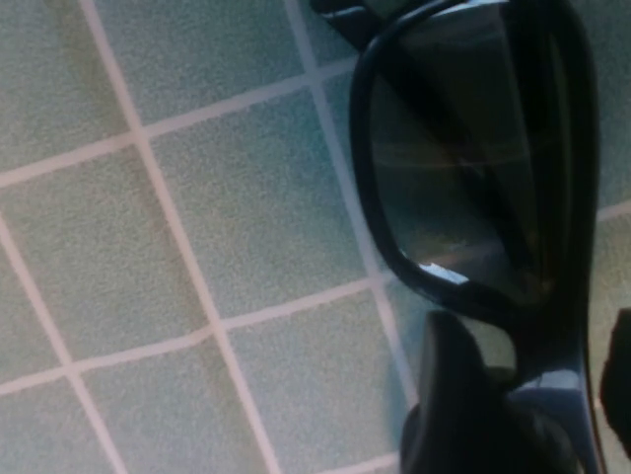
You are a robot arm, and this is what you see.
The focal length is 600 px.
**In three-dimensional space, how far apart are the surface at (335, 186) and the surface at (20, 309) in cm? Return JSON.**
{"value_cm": 8.9}

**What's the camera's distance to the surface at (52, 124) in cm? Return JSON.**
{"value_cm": 14.4}

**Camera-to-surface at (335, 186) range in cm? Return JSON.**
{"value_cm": 14.6}

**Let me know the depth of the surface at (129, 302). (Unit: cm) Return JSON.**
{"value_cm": 15.7}

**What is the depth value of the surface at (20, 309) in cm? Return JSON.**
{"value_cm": 15.9}

